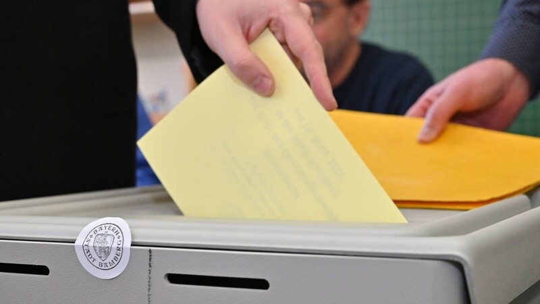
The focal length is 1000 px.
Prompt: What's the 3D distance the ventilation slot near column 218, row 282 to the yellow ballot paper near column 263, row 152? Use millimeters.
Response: 184 mm

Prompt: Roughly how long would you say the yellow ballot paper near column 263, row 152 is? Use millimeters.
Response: 239 mm

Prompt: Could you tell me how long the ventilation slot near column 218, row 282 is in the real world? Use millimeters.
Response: 79 mm

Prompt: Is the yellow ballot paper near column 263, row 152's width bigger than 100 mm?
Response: yes

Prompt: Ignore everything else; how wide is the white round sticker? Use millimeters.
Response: 47 mm

